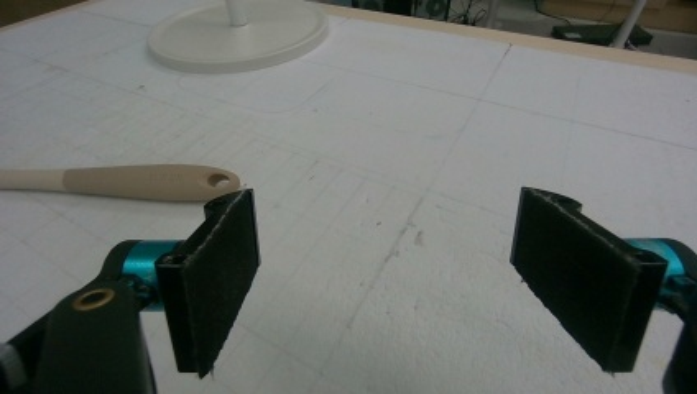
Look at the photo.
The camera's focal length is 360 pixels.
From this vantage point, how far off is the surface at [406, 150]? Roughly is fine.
26 cm
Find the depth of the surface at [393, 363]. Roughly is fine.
15 cm
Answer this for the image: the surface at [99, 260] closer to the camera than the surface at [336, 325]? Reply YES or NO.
NO
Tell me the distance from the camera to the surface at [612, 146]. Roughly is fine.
25 cm
